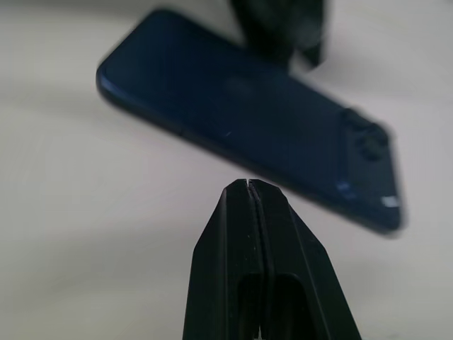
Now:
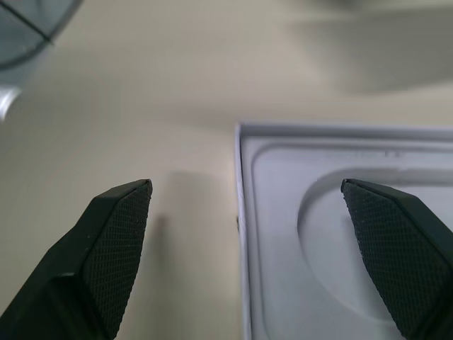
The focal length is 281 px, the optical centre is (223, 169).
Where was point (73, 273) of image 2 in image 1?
on the gripper
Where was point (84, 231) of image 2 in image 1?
on the gripper
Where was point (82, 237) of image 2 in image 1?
on the gripper
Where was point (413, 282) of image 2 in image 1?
on the gripper
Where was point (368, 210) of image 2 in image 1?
on the gripper
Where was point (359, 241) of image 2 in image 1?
on the gripper
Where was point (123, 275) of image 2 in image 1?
on the gripper
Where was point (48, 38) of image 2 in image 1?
out of view
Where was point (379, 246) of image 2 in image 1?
on the gripper
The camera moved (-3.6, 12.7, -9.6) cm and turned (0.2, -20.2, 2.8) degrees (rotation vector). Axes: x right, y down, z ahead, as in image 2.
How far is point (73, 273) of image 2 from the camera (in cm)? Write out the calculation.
In image 1: it moves with the camera, so can't triangulate
Depth by eye ≈ 5.4 cm
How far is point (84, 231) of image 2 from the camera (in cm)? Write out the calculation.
In image 1: it moves with the camera, so can't triangulate
Depth by eye ≈ 6.3 cm
